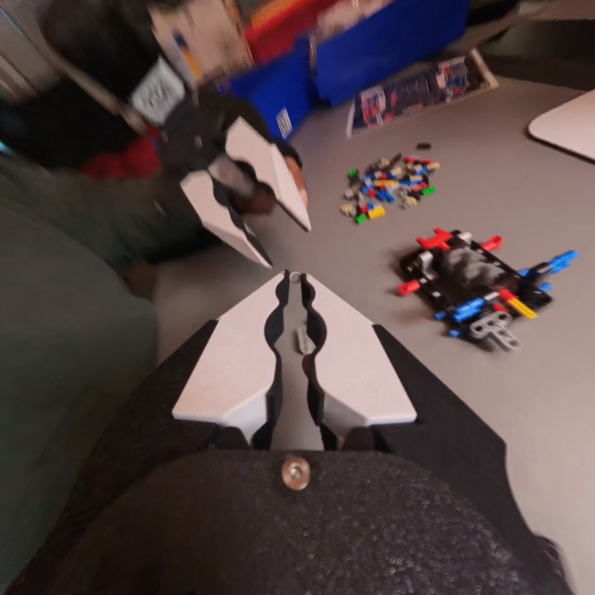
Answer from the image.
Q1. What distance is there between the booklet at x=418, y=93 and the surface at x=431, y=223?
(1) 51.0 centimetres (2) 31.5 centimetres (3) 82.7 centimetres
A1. 2

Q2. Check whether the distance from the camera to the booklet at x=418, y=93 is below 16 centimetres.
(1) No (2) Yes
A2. 1

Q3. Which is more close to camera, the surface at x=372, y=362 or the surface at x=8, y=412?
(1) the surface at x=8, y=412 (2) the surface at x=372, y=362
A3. 2

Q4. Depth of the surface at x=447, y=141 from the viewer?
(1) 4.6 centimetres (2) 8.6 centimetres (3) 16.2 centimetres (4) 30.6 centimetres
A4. 4

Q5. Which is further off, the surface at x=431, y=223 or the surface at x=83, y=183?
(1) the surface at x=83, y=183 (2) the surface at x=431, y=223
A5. 1

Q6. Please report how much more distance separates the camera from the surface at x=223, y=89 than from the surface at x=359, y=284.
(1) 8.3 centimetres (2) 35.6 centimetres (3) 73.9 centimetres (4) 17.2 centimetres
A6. 2

